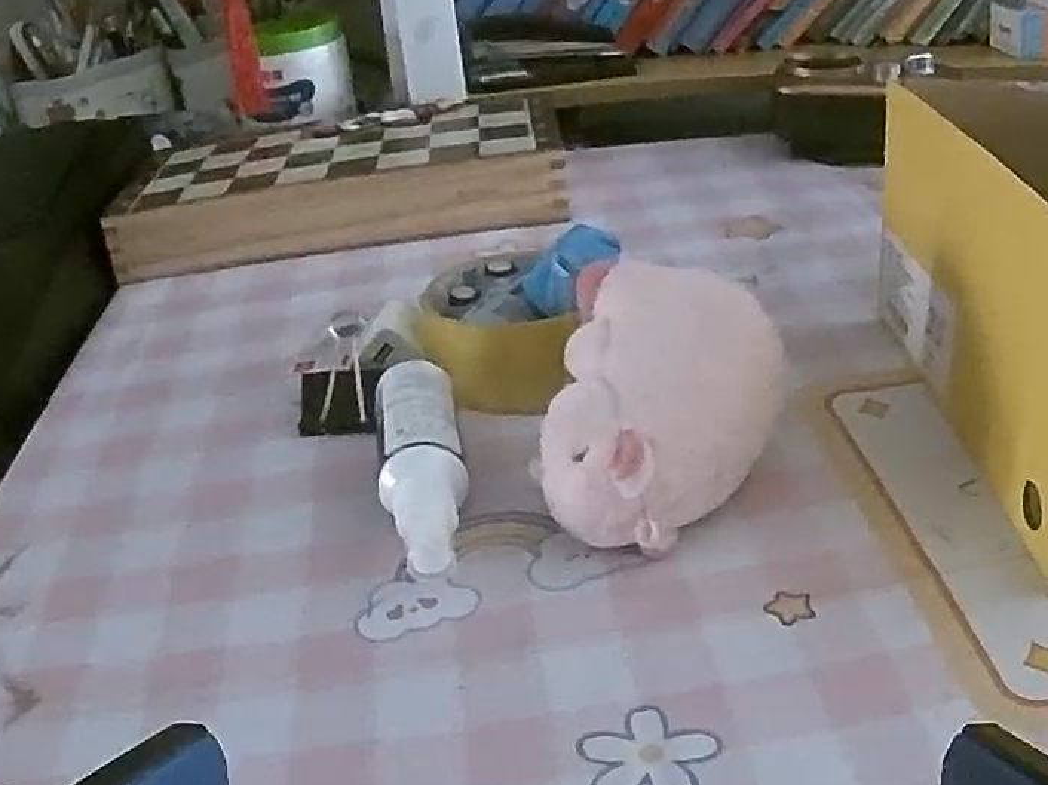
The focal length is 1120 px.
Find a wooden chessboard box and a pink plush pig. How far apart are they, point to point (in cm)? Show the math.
Wooden chessboard box: pixel (339, 181), depth ≈ 62.3 cm
Pink plush pig: pixel (658, 422), depth ≈ 36.2 cm
Gap across the image ≈ 22.5 cm
Depth gap = 62.3 - 36.2 = 26.1 cm
Total distance = sqrt(gap across the image^2 + depth gap^2) = sqrt(22.5^2 + 26.1^2) = 34.5 cm
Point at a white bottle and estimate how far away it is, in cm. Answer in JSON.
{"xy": [419, 441], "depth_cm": 39.9}
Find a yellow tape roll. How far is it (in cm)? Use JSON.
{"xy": [490, 352], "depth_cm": 45.6}
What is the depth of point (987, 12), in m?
0.822
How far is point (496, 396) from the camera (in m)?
0.466
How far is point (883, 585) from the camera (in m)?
0.359
